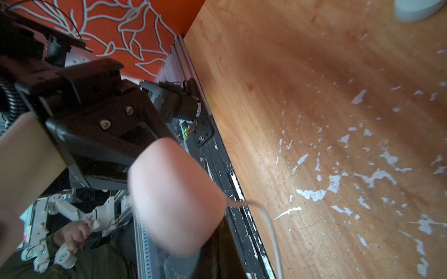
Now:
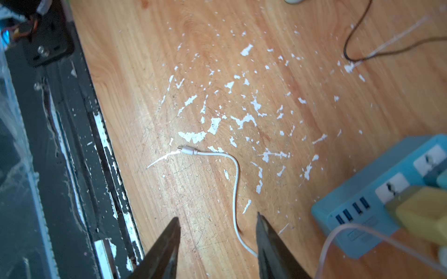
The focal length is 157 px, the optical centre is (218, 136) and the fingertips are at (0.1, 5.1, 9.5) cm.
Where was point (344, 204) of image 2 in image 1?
out of view
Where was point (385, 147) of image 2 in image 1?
out of view
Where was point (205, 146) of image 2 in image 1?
[328, 205]
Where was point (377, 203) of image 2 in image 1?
out of view
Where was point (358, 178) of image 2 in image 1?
out of view
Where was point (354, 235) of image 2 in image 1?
out of view
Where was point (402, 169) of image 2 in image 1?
out of view
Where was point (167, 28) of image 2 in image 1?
[270, 100]
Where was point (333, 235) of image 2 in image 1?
out of view
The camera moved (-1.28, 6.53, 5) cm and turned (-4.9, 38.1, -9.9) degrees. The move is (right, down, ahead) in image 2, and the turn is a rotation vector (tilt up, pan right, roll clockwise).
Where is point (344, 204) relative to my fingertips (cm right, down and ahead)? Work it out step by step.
Match in image 1: out of view, so can't triangulate
Depth: about 16.8 cm
Right of the camera: about 13.5 cm
Down from the camera: about 6.9 cm
From the fingertips = (right, down, depth) - fingertips = (13.5, 6.9, 16.8) - (0.1, 5.1, 9.5) = (13.4, 1.8, 7.3) cm
Would the fingertips close on that exact spot? no
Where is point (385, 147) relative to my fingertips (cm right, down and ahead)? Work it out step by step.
Match in image 1: out of view, so can't triangulate
Depth: about 19.9 cm
Right of the camera: about 21.3 cm
Down from the camera: about 1.3 cm
From the fingertips = (right, down, depth) - fingertips = (21.3, 1.3, 19.9) - (0.1, 5.1, 9.5) = (21.2, -3.8, 10.4) cm
Would the fingertips close on that exact spot? no
